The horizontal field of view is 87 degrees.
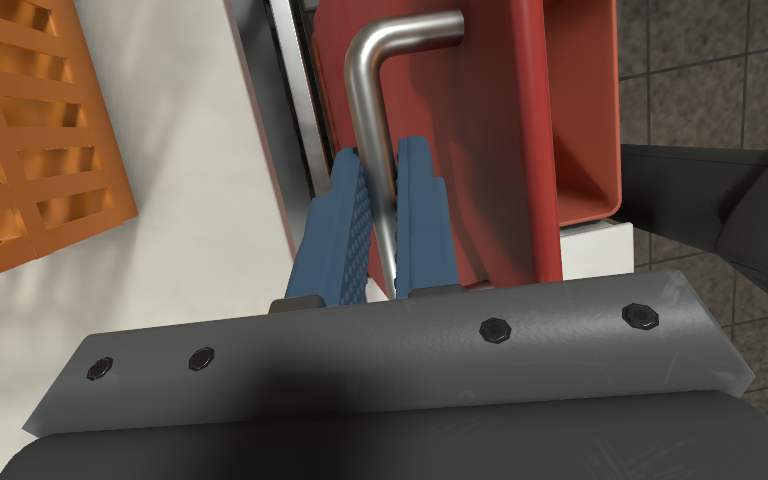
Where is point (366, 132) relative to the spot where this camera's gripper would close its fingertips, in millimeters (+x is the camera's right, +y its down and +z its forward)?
(-6, -7, -20)

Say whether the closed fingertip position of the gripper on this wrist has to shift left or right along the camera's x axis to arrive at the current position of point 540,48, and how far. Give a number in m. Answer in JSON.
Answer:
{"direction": "right", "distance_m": 0.042}

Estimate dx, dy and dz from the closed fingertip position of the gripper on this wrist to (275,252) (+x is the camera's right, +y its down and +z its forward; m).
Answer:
(-0.102, 0.040, 0.225)

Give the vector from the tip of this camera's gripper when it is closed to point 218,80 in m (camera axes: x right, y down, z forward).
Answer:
(-0.139, -0.105, 0.184)

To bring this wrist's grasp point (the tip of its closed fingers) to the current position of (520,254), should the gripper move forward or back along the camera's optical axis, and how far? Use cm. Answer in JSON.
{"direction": "back", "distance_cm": 1.8}

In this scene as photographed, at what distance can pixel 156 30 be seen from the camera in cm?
32.3

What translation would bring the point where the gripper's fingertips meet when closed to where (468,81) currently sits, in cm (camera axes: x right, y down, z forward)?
(2.8, -2.6, -1.3)

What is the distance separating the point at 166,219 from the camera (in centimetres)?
36.2

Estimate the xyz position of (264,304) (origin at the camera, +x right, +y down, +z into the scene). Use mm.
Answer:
(-116, 62, 390)

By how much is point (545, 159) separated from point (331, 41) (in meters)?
0.28

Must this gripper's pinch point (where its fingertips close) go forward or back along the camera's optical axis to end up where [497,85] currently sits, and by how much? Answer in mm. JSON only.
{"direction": "back", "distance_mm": 29}

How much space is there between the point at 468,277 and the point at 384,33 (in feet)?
0.35

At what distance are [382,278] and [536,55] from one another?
11.40 inches

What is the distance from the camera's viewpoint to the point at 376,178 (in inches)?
5.35

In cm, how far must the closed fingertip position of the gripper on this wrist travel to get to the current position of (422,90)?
4.9

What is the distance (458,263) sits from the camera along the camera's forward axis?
189 mm

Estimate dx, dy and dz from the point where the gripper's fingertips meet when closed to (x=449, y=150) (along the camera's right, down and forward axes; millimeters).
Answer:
(26, -9, 15)

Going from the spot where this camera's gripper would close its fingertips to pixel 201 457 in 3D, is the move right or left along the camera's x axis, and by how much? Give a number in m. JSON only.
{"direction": "left", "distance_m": 0.026}

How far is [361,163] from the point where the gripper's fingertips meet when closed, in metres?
0.02

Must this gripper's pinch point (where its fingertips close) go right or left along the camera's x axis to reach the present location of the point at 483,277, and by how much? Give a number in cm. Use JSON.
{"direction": "right", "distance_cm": 4.0}
